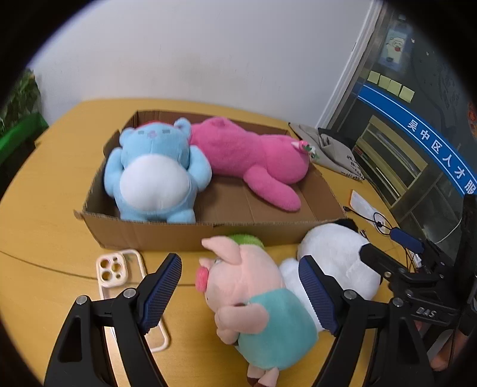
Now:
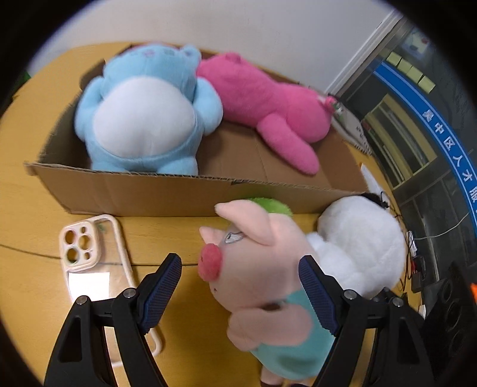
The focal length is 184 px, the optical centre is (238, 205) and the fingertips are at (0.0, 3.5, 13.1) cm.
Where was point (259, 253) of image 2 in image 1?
[233, 270]
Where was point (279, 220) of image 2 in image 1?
[248, 248]
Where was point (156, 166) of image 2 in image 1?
[166, 216]
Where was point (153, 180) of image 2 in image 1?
[164, 227]
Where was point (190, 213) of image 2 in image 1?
[192, 249]
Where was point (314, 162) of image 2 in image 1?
[294, 200]
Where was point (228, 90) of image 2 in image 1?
[215, 153]
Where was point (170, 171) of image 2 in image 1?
[175, 220]
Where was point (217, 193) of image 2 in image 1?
[207, 234]
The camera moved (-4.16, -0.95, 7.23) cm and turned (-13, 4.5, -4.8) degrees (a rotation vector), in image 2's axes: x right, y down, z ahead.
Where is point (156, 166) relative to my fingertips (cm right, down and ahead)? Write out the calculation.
In image 1: (166, 216)
Lens distortion: small
Without the rotation = (166, 216) rotated by (13, -4.5, 4.8) degrees = (148, 167)
Shift in x = 148 - 156 = -8 px, too small to triangulate
Depth ≈ 15.7 cm
Right of the camera ≈ -7.7 cm
Down from the camera ≈ -3.6 cm
Offset = (right, down, depth) - fingertips = (-7.7, -3.6, 15.7) - (0.0, 3.5, 13.1) = (-7.7, -7.1, 2.6) cm
Is that point where the fingertips would close? no
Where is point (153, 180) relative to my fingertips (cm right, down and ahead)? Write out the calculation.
In image 1: (164, 227)
Lens distortion: small
Without the rotation = (164, 227) rotated by (13, -4.5, 4.8) degrees = (146, 178)
Shift in x = 146 - 153 = -7 px, too small to triangulate
Depth ≈ 11.7 cm
Right of the camera ≈ -6.0 cm
Down from the camera ≈ -1.7 cm
Offset = (right, down, depth) - fingertips = (-6.0, -1.7, 11.7) - (0.0, 3.5, 13.1) = (-6.0, -5.2, -1.4) cm
Is that point where the fingertips would close? no
